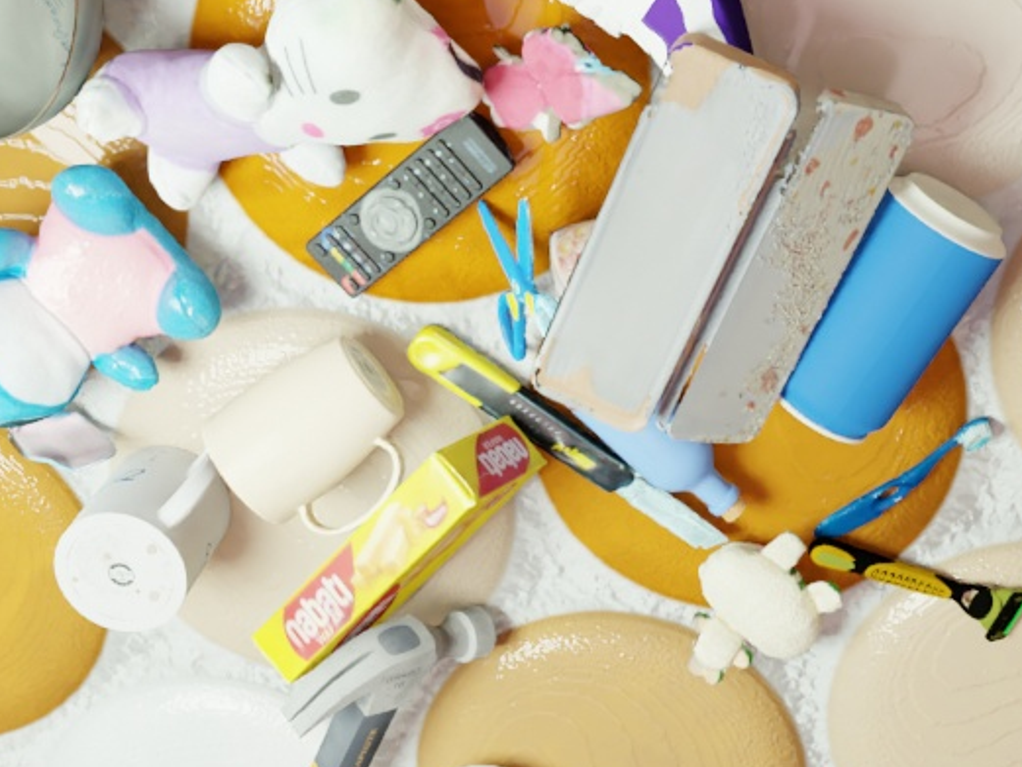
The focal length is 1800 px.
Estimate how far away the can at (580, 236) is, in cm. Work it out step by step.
Edges: (554, 280), (752, 211)
True span across the line of sight ~ 12.2 cm
Span in pixels = sqrt((752 - 554)**2 + (280 - 211)**2) = 210 px
Depth = focal length * true span / span in pixels = 1800 * 12.2 / 210 = 104.6 cm
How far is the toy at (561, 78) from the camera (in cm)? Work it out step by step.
Edges: (499, 126), (619, 71)
True span across the line of sight ~ 7.4 cm
Span in pixels = sqrt((619 - 499)**2 + (126 - 71)**2) = 132 px
Depth = focal length * true span / span in pixels = 1800 * 7.4 / 132 = 100.9 cm
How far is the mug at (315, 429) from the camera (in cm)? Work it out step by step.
Edges: (226, 484), (384, 369)
True span across the line of sight ~ 12.0 cm
Span in pixels = sqrt((384 - 226)**2 + (484 - 369)**2) = 195 px
Depth = focal length * true span / span in pixels = 1800 * 12.0 / 195 = 110.8 cm
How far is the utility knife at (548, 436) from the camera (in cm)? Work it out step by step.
Edges: (415, 337), (725, 544)
True span across the line of sight ~ 23.2 cm
Span in pixels = sqrt((725 - 415)**2 + (544 - 337)**2) = 373 px
Depth = focal length * true span / span in pixels = 1800 * 23.2 / 373 = 112.0 cm
